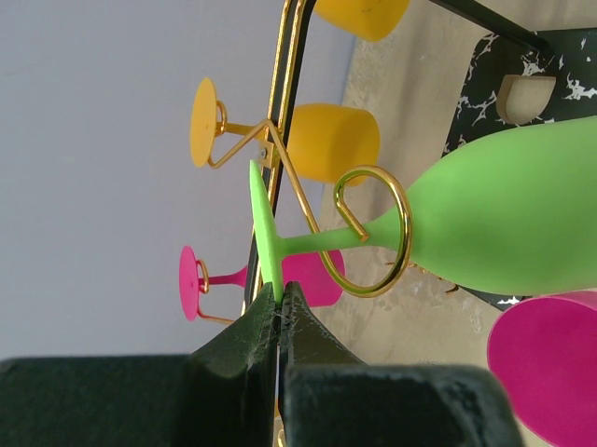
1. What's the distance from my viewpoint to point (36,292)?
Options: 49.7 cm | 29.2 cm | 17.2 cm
49.7 cm
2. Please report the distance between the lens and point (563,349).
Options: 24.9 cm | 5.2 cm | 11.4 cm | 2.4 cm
24.9 cm
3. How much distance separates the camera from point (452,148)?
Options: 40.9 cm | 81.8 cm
40.9 cm
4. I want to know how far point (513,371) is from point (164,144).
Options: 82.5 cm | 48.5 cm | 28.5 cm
48.5 cm
